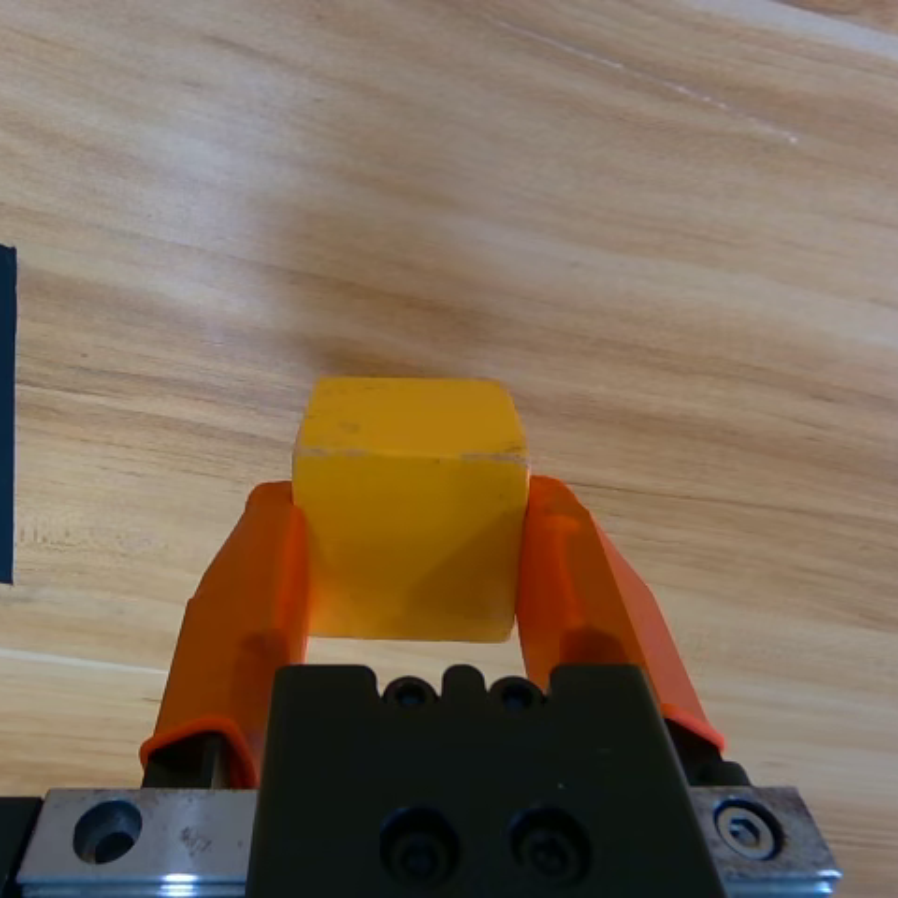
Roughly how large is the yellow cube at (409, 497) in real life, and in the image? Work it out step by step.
Physical size ≈ 5.1 cm
Edges: (406, 639), (413, 379)
Size in the image = √((413 - 406)² + (639 - 379)²) = 260 px
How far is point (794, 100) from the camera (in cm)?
16.0
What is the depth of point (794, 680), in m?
0.261
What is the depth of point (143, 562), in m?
0.216
